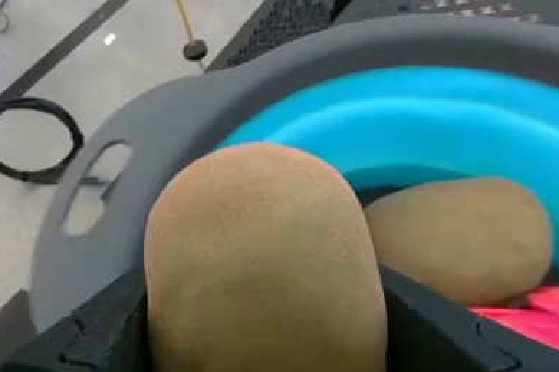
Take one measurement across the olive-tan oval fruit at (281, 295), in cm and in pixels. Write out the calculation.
Physical size: about 4.0 cm
Edges: (148, 295), (382, 295)
Size in the image = 382 - 148 = 234 px
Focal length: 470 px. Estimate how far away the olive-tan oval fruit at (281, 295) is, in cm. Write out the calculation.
Distance = focal length * physical size / size in the image = 470 * 4.0 / 234 = 8.0 cm
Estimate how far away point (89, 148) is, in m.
0.15
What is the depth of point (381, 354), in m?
0.08
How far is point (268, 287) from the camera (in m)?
0.07
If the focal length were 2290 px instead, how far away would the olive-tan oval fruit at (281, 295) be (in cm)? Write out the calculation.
Distance = focal length * physical size / size in the image = 2290 * 4.0 / 234 = 39.1 cm
